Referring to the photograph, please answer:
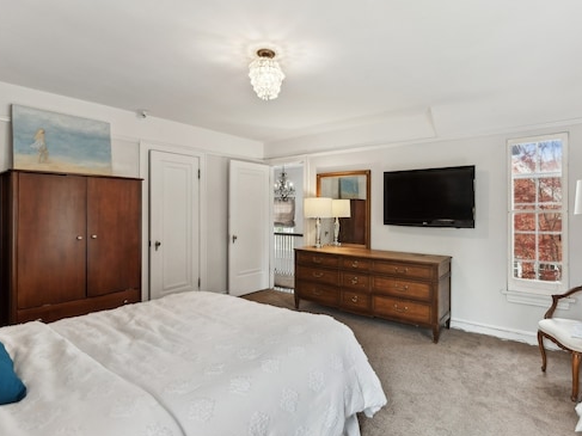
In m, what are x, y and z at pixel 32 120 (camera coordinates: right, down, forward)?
(-2.43, -0.94, 3.37)

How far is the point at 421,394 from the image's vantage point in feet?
7.79

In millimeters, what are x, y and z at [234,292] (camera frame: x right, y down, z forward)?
(-808, 1108, 5057)

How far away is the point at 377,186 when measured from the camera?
13.9ft

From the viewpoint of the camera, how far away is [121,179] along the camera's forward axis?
3.43 m

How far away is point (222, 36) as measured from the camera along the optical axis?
214cm

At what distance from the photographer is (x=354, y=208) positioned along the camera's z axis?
445 centimetres

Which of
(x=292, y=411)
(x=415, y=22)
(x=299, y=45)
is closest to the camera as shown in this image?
(x=292, y=411)

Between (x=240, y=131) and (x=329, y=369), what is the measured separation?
384cm

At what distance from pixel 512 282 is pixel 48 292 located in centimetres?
438

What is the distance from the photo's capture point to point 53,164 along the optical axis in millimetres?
3457

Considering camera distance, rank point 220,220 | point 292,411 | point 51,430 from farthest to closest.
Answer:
point 220,220
point 292,411
point 51,430

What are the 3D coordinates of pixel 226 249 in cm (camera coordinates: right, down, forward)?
(-93, 46, 504)

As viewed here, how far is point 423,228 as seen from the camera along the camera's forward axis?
151 inches

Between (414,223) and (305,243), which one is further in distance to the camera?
(305,243)

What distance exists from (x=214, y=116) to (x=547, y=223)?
3.91m

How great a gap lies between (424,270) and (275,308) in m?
1.75

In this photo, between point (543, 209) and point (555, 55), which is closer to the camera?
point (555, 55)

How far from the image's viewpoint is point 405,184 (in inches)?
152

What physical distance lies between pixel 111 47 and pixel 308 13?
1.47 m

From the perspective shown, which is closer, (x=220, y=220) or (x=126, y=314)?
(x=126, y=314)

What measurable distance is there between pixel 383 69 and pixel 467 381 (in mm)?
2610

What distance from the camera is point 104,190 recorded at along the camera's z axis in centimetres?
334
